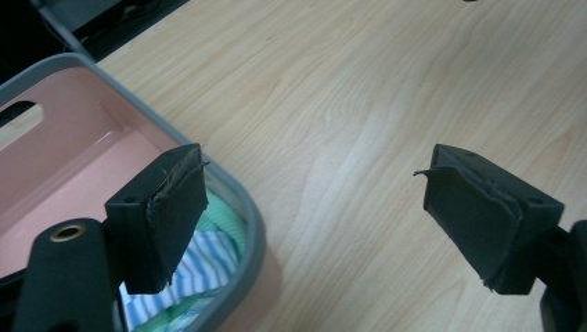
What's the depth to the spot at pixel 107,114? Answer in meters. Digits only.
0.298
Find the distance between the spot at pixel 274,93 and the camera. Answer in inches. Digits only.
12.1
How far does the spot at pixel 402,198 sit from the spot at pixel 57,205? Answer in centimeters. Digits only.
30.3
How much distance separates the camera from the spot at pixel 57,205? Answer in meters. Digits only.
0.275
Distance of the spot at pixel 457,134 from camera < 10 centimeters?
No
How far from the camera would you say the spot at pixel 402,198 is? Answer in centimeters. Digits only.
22.0
